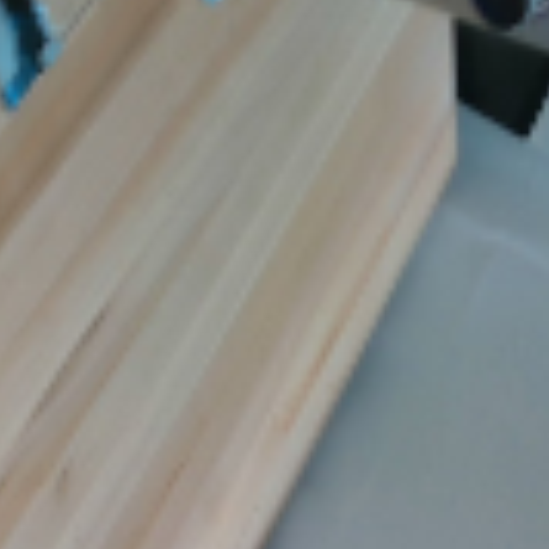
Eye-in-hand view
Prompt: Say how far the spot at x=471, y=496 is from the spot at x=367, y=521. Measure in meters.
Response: ~0.093 m

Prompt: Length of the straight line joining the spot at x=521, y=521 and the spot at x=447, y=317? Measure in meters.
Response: ~0.162 m

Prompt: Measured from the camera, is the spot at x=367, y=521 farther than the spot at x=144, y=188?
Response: Yes

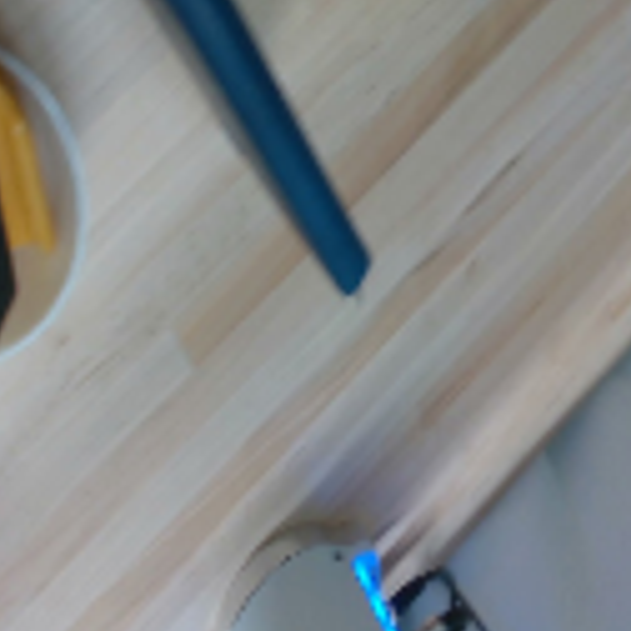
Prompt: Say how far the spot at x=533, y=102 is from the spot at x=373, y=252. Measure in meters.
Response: ~0.161 m

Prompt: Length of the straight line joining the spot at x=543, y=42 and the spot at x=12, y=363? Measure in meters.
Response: ~0.412 m

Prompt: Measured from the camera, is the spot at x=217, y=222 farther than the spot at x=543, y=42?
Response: No

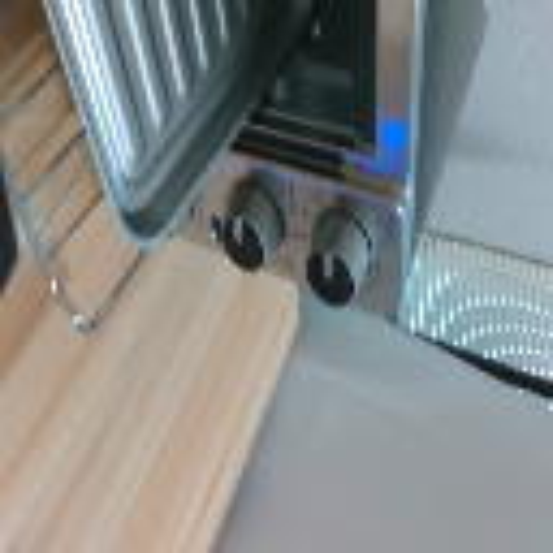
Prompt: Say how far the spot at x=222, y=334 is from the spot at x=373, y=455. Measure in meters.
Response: ~0.247 m

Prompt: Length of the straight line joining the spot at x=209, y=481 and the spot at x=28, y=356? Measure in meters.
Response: ~0.291 m

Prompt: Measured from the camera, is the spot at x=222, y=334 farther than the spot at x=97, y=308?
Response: Yes

